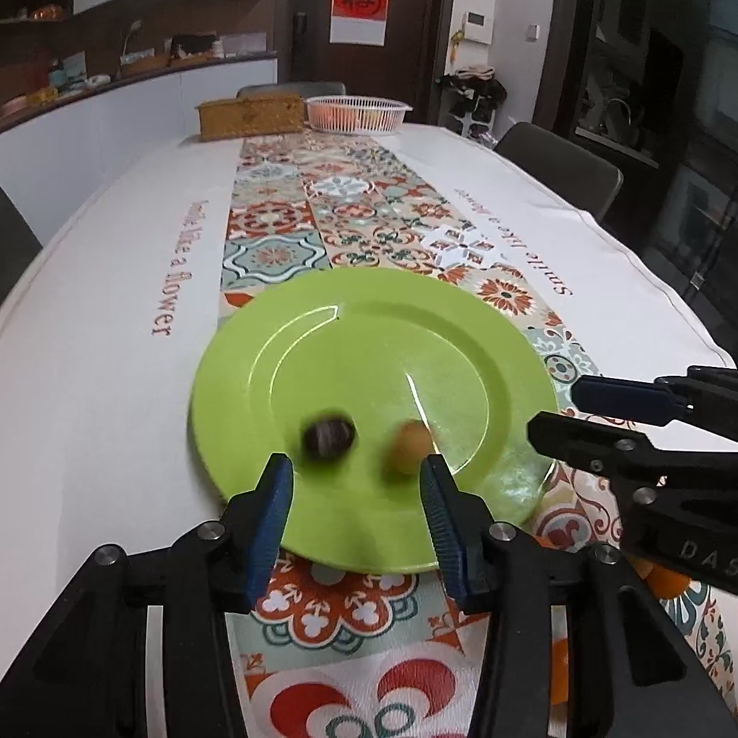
Query: Does the dark round fruit at (x=328, y=437) measure over 4 cm across?
A: Yes
B: No
Result: B
Query: Does sliding the wicker box at (x=251, y=117) across to the tan round fruit at (x=411, y=442) bring it closer to the camera or take it farther from the camera?
A: farther
B: closer
Result: B
Query: In camera terms, the target is the white basket at (x=358, y=114): what left/right, up/down and forward/back move should the green plate at (x=373, y=354) make to get there?
A: left by 0.6 cm, then down by 59.2 cm, then forward by 46.5 cm
B: left by 0.6 cm, then up by 59.2 cm, then forward by 46.5 cm
Result: B
